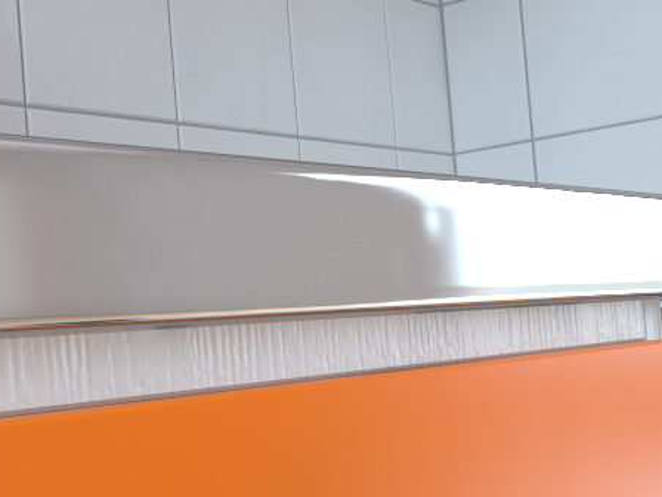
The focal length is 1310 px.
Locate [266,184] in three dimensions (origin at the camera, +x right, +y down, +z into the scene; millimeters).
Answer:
(-13, -13, 268)

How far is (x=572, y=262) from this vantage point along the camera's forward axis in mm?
375

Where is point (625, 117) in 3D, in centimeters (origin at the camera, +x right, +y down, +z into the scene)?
(33, -15, 151)

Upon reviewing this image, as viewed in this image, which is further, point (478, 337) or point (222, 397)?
point (478, 337)

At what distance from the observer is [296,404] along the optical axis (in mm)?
268

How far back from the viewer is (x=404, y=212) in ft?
1.01

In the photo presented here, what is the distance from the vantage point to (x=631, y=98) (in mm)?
1504

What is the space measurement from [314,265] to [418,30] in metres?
1.37

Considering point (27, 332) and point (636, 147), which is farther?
point (636, 147)

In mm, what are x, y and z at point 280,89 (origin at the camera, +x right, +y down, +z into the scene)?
(-54, -166, 1378)

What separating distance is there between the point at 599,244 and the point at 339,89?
3.58ft

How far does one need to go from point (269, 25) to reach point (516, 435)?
1.08m

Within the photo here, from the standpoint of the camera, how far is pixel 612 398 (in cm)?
39

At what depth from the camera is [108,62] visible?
3.87ft

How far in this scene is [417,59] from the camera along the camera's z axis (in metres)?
1.60

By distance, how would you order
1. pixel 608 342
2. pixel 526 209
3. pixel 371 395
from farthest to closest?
pixel 608 342, pixel 526 209, pixel 371 395

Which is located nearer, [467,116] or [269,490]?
[269,490]

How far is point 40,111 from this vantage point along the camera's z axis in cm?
111

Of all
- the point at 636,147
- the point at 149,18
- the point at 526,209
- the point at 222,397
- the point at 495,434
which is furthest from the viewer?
the point at 636,147

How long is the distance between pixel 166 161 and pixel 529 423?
144 mm

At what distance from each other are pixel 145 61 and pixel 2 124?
0.19m

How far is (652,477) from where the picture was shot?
404 millimetres
